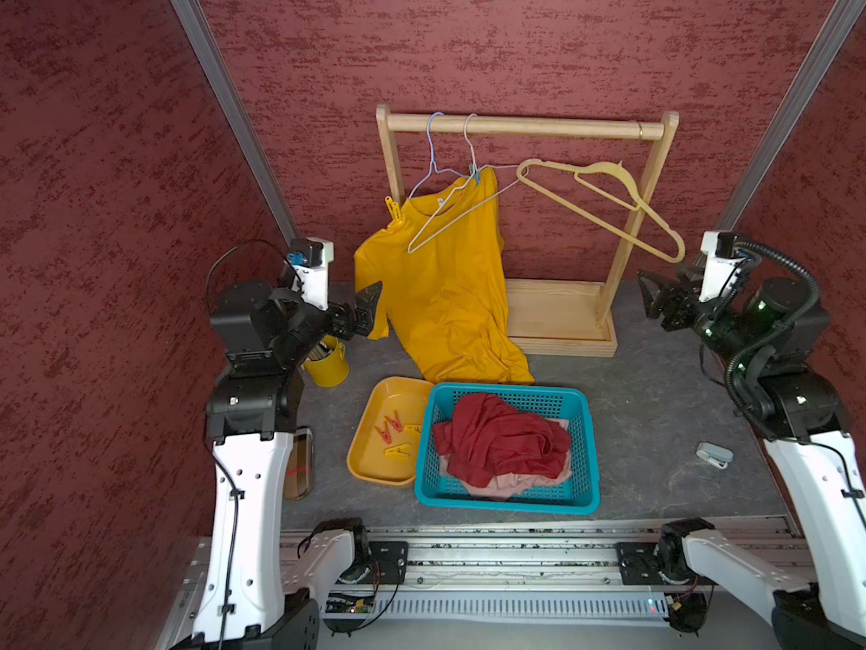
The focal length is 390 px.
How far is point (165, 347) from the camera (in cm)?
68.8
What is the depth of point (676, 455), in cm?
90.3
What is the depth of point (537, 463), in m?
0.808
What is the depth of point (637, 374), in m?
1.042
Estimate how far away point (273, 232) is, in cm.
104.5
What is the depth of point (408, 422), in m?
0.932
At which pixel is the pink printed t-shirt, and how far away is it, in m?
(509, 486), 0.803 m
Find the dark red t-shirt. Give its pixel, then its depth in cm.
(485, 441), 76.5 cm
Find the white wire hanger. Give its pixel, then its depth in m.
(410, 250), 0.781 m
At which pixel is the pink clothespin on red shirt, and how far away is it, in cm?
(397, 423), 92.4 cm
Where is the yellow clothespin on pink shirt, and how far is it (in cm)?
(396, 449), 88.5 cm
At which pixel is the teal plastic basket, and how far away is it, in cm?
(573, 493), 82.7 cm
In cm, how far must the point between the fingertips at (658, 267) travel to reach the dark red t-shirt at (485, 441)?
44.5
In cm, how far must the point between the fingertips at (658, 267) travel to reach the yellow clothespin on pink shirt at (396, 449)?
66.1
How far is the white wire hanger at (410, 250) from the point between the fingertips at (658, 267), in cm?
45.7
